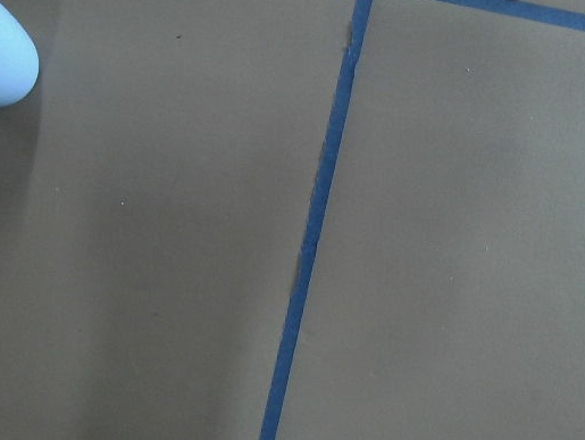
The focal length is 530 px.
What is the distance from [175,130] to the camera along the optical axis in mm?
336

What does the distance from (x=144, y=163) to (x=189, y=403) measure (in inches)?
6.16

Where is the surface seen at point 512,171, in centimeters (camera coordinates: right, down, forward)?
(13.8, -3.1, 32.6)

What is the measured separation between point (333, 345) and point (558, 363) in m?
0.142

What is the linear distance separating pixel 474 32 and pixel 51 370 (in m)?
0.344

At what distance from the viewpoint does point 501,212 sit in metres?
0.327

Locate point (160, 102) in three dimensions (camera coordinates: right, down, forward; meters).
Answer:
(-0.084, -0.074, 0.336)

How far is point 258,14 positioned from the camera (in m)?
0.331

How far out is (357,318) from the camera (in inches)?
13.11

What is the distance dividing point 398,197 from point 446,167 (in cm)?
3.6

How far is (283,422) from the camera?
33.7cm

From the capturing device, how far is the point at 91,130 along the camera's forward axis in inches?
13.33

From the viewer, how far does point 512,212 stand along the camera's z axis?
0.327 m

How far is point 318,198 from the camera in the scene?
332 millimetres

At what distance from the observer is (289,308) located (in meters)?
0.335

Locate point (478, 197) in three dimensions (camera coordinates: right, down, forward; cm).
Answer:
(11.7, -1.4, 32.7)

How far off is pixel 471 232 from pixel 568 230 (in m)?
0.060

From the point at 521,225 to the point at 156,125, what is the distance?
239mm
